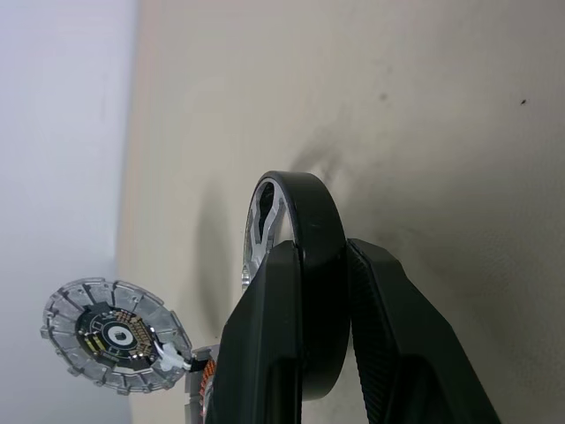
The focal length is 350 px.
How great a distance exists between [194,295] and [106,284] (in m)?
0.12

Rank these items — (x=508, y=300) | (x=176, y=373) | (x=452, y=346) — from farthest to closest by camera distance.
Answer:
1. (x=176, y=373)
2. (x=508, y=300)
3. (x=452, y=346)

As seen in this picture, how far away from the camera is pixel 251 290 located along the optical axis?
0.07 meters

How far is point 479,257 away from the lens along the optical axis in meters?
0.09

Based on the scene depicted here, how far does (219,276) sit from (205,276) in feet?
0.10

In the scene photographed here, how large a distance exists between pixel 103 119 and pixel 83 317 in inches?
22.25

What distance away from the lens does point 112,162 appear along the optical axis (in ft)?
2.32

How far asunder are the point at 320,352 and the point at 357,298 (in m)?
0.02

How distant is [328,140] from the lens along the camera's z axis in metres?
0.14

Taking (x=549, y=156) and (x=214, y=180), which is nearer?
(x=549, y=156)

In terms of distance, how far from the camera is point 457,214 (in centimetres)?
9.2

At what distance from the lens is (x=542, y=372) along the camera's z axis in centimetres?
7.7

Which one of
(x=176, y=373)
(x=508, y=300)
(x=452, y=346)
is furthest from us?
(x=176, y=373)

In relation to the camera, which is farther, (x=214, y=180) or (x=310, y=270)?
(x=214, y=180)

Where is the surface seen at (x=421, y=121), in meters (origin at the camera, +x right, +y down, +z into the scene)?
(0.042, -0.027, 0.102)

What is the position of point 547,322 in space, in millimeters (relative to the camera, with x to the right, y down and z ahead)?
(59, 24, 76)

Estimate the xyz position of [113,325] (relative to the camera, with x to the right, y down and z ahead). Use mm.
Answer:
(-102, 69, 213)

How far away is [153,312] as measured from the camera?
0.20 metres

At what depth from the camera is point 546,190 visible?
2.96 inches

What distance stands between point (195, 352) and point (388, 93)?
183 mm

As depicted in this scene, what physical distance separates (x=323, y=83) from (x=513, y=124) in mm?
77

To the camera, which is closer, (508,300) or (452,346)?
(452,346)

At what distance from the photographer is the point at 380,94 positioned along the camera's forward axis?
0.378 ft
